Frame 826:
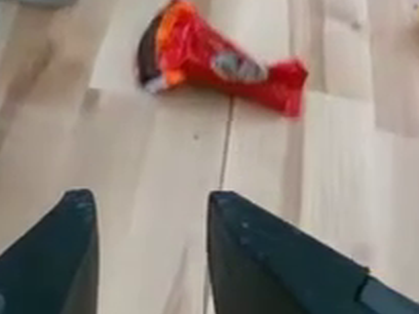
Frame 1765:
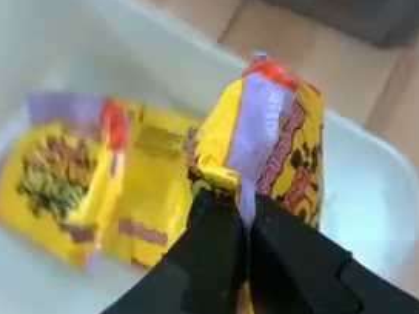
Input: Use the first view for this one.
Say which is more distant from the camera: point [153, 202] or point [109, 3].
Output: point [109, 3]
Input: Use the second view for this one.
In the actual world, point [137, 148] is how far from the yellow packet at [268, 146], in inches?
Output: 6.1
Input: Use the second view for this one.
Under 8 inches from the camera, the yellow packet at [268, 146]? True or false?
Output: True
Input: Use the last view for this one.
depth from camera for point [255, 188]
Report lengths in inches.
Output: 3.9
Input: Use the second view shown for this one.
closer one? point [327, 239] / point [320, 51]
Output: point [327, 239]
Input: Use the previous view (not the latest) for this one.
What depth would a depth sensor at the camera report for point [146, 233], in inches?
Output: 13.4
